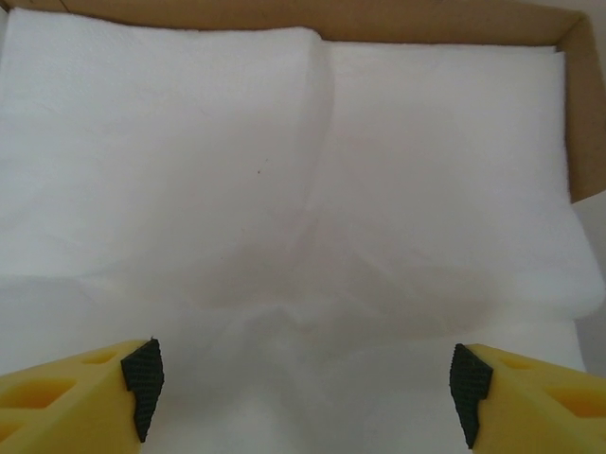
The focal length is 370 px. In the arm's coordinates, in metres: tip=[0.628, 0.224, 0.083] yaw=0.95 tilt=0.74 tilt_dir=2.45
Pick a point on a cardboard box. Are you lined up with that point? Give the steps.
Cardboard box: pixel (427, 24)
Spot straight below the gripper: (302, 356)
Gap right in the image ≈ 0.046 m
Gap up in the image ≈ 0.119 m
Image right, in the arm's axes = (cos(yaw), sin(yaw)) = (cos(0.95), sin(0.95)) = (0.582, 0.813)
Image up, in the arm's axes = (-sin(yaw), cos(yaw)) = (-0.813, 0.582)
Move = gap right × image right + gap up × image up = 0.046 × (0.582, 0.813) + 0.119 × (-0.813, 0.582) = (-0.070, 0.107) m
Target = tip + move = (0.628, 0.224) + (-0.070, 0.107) = (0.558, 0.331) m
Length of the move = √((-0.070)² + 0.107²) = 0.128 m
Lined up (within 0.02 m)? 0.128 ≥ 0.02, so no
